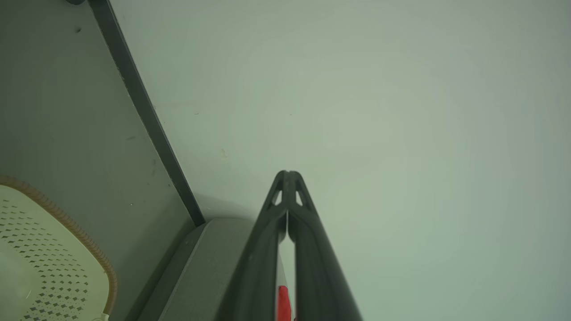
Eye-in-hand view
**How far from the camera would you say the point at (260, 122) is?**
57.1cm

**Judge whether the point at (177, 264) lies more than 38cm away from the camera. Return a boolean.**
true

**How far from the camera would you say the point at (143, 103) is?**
56.4cm

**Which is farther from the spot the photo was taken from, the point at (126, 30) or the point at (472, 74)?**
the point at (126, 30)

